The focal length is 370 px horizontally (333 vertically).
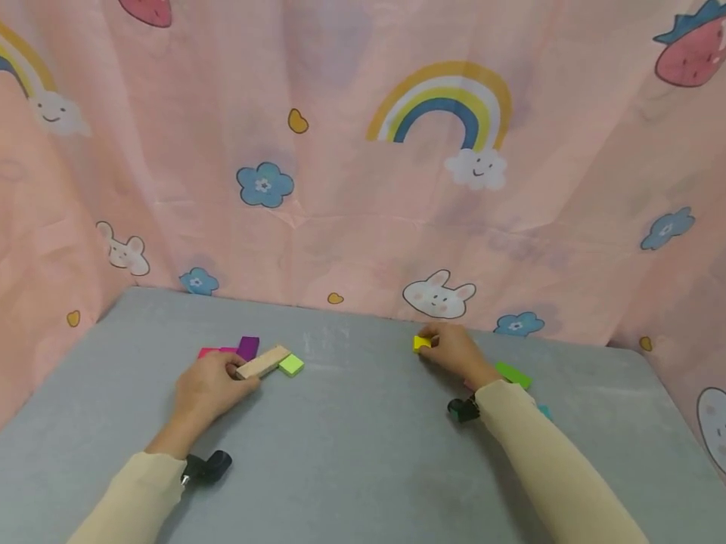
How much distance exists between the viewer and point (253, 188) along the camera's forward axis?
0.547m

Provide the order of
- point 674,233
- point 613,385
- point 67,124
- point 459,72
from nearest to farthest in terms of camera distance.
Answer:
point 459,72, point 67,124, point 674,233, point 613,385

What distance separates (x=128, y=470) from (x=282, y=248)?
0.386 m

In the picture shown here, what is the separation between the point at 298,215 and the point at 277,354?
0.254 meters

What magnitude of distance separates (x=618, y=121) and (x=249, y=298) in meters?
0.641

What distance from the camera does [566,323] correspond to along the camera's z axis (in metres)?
0.690

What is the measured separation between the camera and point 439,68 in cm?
43.3

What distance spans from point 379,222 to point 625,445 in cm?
52.5

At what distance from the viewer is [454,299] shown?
673 millimetres

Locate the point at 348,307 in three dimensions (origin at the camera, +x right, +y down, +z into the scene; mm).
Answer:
(-29, 76, 706)

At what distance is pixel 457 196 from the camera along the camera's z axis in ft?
1.778

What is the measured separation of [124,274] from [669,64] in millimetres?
867

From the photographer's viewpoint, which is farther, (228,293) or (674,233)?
(228,293)

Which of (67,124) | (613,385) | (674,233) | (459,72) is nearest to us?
(459,72)

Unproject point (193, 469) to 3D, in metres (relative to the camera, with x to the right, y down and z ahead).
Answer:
(-0.202, 0.260, 0.426)

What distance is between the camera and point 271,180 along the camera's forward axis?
543mm

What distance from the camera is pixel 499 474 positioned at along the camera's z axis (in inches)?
20.26

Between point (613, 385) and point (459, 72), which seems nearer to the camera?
point (459, 72)

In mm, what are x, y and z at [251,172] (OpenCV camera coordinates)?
(-164, -163, 530)

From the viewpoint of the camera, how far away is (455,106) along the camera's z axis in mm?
462

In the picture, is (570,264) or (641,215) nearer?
(641,215)

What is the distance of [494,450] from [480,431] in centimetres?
3.2

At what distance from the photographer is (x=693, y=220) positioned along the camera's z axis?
0.567 metres
